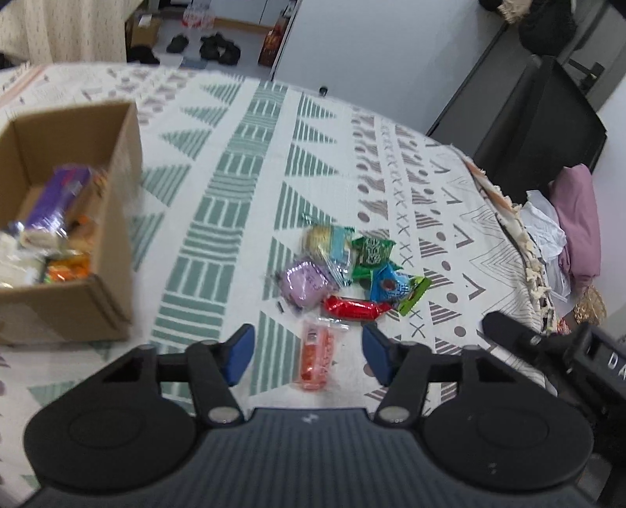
Is the gripper opening of 8.8 cm too narrow to fit around the purple packet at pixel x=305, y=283?
A) Yes B) No
Answer: B
Would a person carrying the purple packet over to the cardboard box at pixel x=98, y=136 have to move it toward the right or the left side of the photo?
A) left B) right
Answer: A
Which way, up or down in the image, would the purple packet have to slide to end up at the cardboard box at pixel x=98, y=136?
A) down B) up
Answer: B
